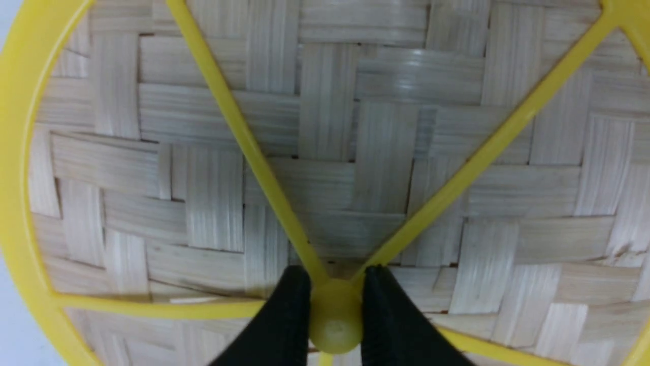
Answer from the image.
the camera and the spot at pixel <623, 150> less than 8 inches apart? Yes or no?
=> yes
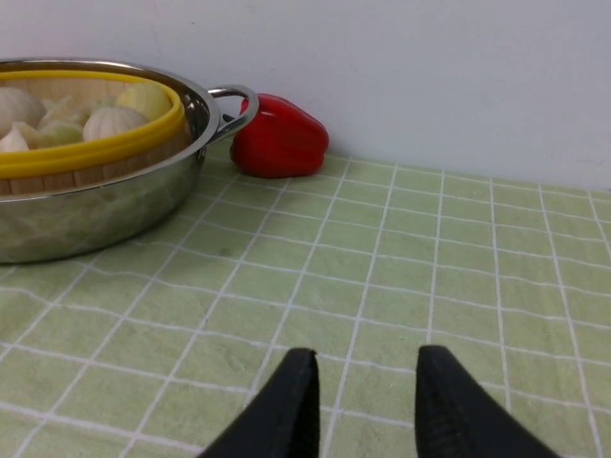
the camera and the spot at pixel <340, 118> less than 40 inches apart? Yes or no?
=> yes
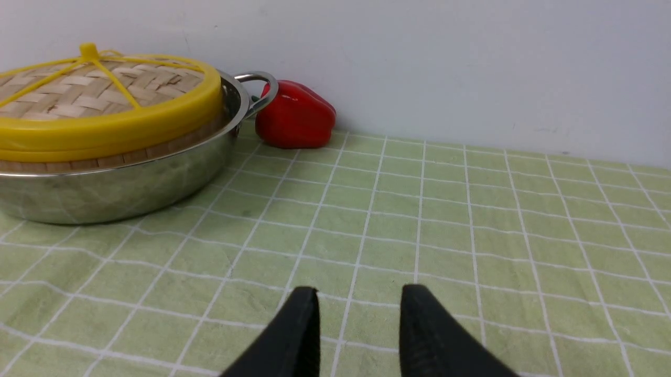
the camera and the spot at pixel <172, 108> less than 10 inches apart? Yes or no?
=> no
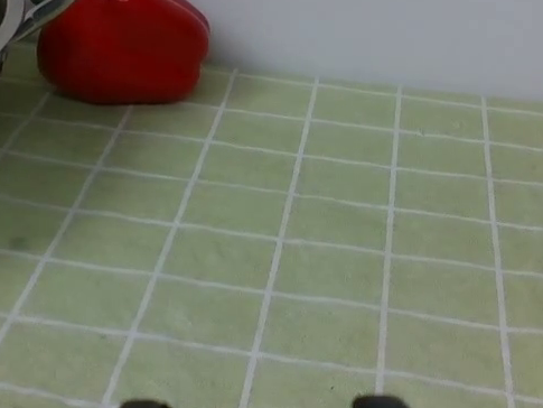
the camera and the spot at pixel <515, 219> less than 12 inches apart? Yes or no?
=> no
